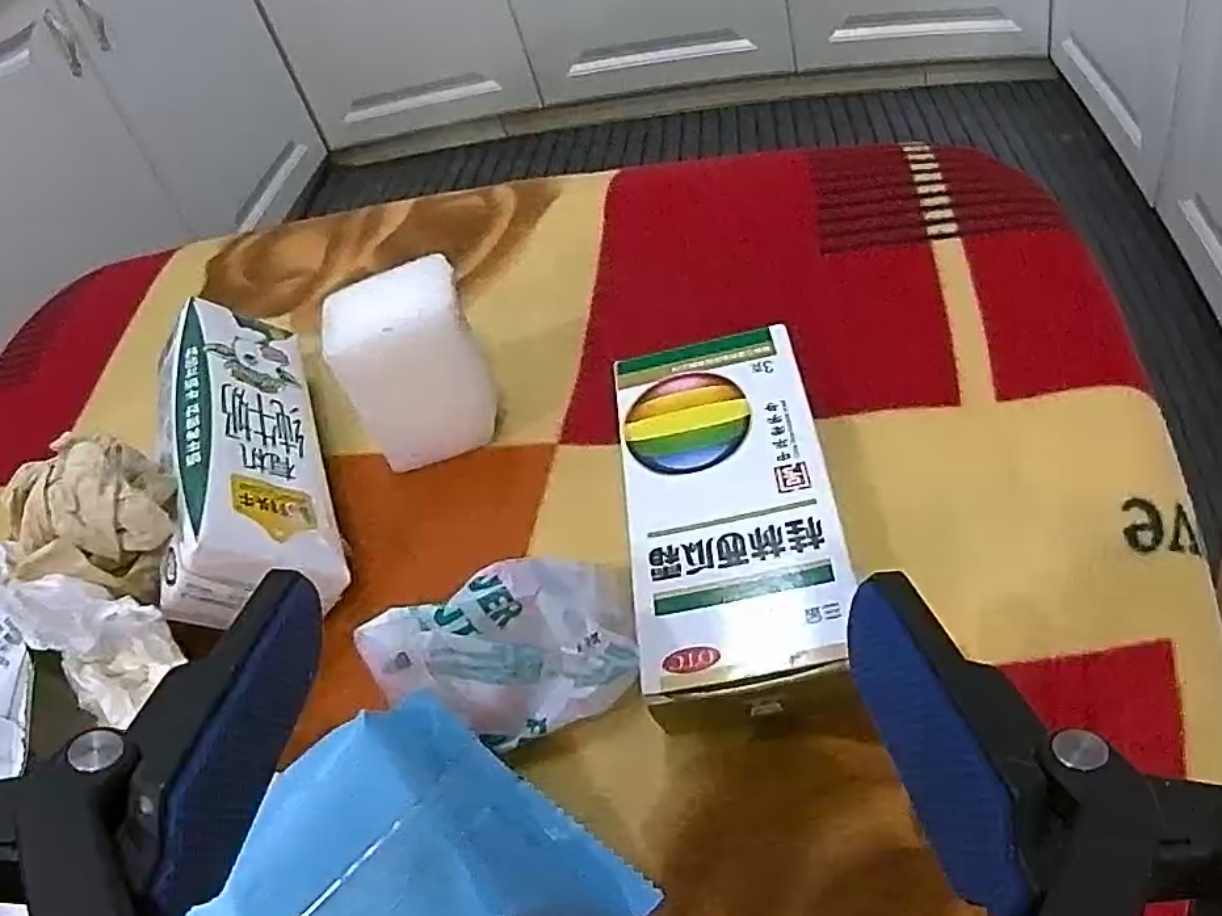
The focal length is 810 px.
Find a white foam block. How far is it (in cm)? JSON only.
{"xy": [408, 360], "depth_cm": 23.0}
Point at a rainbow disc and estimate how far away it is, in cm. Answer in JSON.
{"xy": [689, 424], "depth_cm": 21.3}
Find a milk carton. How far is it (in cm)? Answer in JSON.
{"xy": [238, 452], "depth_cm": 22.6}
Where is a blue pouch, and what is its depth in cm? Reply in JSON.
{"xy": [381, 899], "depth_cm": 13.2}
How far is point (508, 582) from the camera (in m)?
0.191
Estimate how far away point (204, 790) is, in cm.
7.0
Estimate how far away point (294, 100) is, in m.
1.461
